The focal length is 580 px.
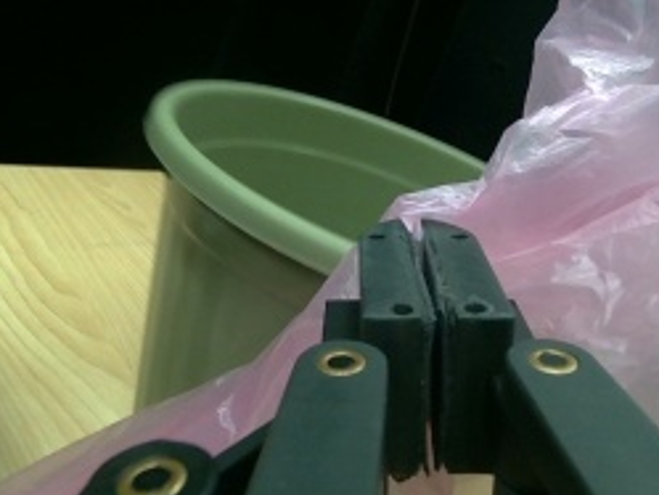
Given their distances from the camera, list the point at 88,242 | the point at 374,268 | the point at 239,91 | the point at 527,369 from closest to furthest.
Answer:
the point at 527,369, the point at 374,268, the point at 239,91, the point at 88,242

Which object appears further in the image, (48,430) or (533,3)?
(533,3)

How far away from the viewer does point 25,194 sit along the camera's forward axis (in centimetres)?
52.4

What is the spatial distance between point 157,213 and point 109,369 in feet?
0.757

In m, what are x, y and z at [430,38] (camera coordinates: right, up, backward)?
(0.270, 0.560, -1.506)

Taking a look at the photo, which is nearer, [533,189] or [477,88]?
[533,189]

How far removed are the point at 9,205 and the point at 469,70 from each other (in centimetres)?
130.2

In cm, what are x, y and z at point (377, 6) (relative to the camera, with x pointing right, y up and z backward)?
(12.7, 63.6, -148.9)

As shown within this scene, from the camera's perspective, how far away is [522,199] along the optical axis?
0.141m

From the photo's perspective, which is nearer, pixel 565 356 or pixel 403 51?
pixel 565 356

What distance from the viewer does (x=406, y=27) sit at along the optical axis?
150.1cm

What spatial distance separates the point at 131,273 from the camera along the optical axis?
0.468 metres

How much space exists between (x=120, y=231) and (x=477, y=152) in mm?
1275

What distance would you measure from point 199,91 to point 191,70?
4.015 feet

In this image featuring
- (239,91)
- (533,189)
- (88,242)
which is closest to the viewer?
(533,189)

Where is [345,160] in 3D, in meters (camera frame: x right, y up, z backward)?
(0.010, 0.055, -0.358)

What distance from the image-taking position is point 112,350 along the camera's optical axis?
15.25 inches

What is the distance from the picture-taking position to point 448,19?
1483mm

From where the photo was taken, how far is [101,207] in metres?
0.546

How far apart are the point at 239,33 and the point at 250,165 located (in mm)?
1220

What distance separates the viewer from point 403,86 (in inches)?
61.54

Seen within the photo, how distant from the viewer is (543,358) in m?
0.070

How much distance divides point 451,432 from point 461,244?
0.113ft
